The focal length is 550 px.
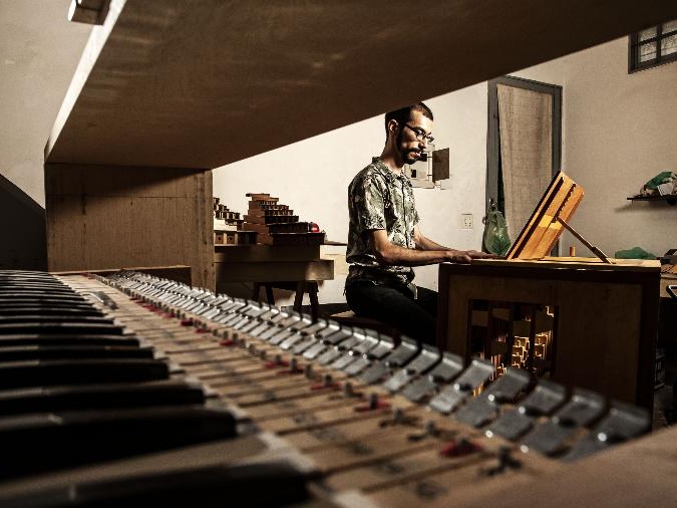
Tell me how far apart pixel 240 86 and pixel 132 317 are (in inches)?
23.4

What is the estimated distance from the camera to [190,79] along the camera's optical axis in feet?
4.08

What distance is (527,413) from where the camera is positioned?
20.1 inches

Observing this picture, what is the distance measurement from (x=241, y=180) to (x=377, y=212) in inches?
121

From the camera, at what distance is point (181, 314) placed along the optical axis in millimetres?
1201

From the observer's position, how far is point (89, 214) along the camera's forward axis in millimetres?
2737

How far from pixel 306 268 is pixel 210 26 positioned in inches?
126

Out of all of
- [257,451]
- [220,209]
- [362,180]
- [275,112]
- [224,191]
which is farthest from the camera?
[224,191]

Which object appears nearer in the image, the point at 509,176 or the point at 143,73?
the point at 143,73

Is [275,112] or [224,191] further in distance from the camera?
[224,191]

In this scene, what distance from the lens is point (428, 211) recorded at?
282 inches

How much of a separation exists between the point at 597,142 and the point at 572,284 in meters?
6.24

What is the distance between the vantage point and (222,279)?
152 inches

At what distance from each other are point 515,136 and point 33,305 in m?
7.65

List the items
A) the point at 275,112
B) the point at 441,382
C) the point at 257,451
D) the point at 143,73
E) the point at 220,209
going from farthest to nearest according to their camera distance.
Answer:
the point at 220,209, the point at 275,112, the point at 143,73, the point at 441,382, the point at 257,451

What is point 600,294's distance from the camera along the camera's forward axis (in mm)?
2106

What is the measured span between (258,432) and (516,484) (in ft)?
0.78

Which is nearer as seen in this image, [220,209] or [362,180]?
[362,180]

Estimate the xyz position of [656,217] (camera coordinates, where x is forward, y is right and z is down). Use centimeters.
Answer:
(676, 390, -45)

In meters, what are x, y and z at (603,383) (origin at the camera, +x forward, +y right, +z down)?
(2.12, 1.02, 0.50)

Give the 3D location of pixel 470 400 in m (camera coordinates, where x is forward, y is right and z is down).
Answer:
(0.56, 0.14, 0.15)

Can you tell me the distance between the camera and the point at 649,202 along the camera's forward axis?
6844mm

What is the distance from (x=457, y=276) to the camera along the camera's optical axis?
2.51 m
